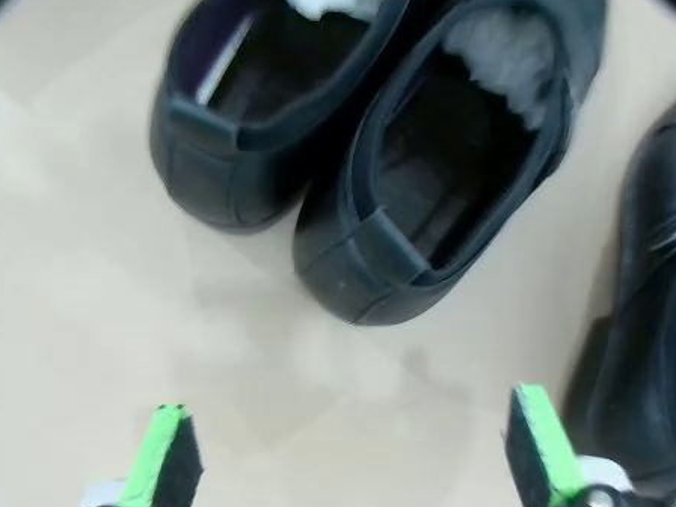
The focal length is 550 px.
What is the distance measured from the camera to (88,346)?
25.6cm

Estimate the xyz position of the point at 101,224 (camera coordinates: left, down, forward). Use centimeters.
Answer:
(12.3, -1.6, 26.9)

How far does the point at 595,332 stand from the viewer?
25.6cm

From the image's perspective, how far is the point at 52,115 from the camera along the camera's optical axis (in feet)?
0.930

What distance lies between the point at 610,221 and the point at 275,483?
8.52 inches

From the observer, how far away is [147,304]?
26.0 centimetres

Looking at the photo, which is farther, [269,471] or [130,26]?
[130,26]

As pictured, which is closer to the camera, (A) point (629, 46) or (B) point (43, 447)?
(B) point (43, 447)

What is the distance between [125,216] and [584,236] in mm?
237

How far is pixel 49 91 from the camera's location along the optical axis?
28.7cm

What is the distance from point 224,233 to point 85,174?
88 millimetres

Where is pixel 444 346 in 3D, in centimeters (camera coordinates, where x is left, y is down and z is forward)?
(-5.1, 4.4, 25.5)

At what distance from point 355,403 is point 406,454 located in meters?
0.035

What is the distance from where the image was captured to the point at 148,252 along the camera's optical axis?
0.266 metres

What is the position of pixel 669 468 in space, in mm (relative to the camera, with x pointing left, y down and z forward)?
(-135, 85, 183)

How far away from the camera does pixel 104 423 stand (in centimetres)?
24.8

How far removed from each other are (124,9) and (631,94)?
0.304m

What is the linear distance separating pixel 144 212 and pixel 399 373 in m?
0.151

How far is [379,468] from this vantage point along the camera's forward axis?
0.243 meters

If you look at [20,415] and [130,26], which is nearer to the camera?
[20,415]

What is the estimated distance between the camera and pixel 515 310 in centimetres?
25.8
